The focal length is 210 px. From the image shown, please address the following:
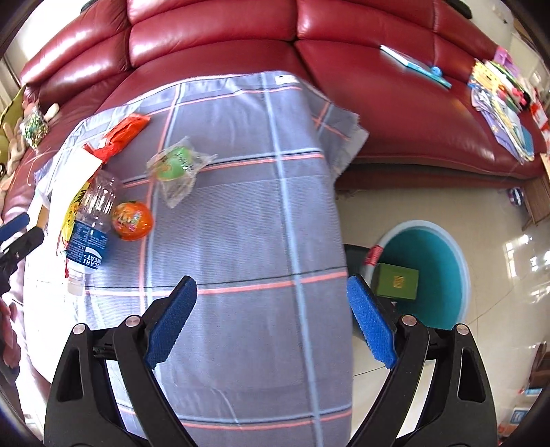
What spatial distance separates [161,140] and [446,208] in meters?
1.117

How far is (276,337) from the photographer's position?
0.604 ft

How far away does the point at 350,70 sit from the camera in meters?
0.474

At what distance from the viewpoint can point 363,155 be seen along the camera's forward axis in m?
0.440

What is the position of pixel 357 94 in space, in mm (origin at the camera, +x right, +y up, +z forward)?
(212, 315, 424)

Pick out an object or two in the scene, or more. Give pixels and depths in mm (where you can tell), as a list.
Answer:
- orange ball-shaped pack (132, 220): 213 mm
- plastic bottle (91, 234): 178 mm
- book (416, 65)
- green box (396, 283): 337 mm
- teal bin (437, 275): 312 mm

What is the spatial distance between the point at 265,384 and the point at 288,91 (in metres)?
0.420

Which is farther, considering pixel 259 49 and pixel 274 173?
pixel 259 49

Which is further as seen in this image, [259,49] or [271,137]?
[259,49]

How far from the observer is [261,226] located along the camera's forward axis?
0.746 feet

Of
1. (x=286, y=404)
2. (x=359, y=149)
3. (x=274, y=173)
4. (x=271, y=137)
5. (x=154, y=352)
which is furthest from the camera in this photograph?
(x=359, y=149)

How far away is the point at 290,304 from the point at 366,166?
0.469 meters

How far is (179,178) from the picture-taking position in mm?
224

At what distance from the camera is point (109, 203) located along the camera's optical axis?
0.674 ft

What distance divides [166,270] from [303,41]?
0.904 m

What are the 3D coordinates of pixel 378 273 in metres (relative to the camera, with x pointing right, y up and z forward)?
(0.198, -0.096, 0.348)

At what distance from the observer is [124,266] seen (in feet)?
0.688

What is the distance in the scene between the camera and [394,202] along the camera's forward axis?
2.517 ft
